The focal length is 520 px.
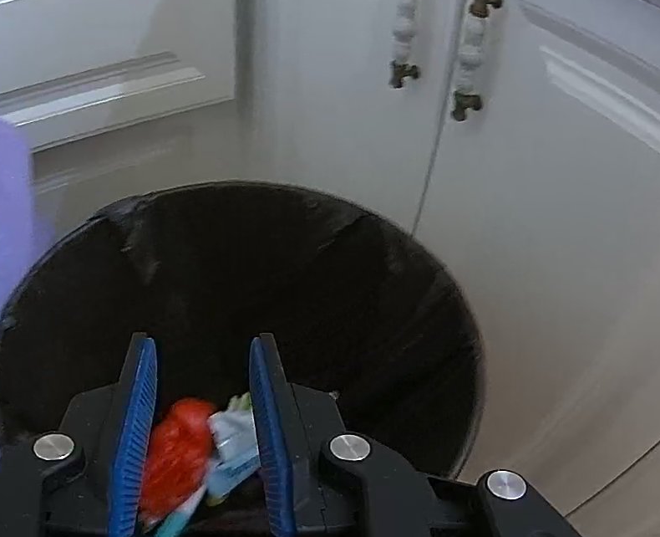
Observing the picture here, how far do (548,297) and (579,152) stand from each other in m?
0.13

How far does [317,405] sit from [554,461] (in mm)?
482

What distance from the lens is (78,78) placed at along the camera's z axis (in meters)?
0.56

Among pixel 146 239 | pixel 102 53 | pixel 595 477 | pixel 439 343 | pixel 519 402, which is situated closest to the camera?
pixel 439 343

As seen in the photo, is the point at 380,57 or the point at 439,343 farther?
the point at 380,57

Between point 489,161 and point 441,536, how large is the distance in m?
0.41

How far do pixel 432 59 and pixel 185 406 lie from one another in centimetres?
36.4

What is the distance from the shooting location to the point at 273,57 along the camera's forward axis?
651mm

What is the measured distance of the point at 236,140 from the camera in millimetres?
814

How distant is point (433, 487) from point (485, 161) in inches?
15.76

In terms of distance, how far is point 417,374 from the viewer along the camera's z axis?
321 millimetres

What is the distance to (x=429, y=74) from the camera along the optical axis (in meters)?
0.45

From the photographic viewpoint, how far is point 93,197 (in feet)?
2.42

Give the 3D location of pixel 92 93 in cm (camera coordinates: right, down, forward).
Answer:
(-29.9, -22.5, 58.1)

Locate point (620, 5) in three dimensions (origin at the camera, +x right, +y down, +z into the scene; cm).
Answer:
(20.8, -16.3, 27.5)

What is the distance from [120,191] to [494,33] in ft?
2.00

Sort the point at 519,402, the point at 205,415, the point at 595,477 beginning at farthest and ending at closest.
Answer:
the point at 519,402, the point at 595,477, the point at 205,415

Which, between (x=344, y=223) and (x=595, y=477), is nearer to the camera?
(x=344, y=223)

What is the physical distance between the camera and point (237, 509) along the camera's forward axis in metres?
0.36

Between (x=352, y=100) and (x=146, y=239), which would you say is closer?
(x=146, y=239)

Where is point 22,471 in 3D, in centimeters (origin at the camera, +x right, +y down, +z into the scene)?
(-4.5, 3.2, 6.4)

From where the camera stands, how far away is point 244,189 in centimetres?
35.5

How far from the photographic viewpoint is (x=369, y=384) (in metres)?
0.37
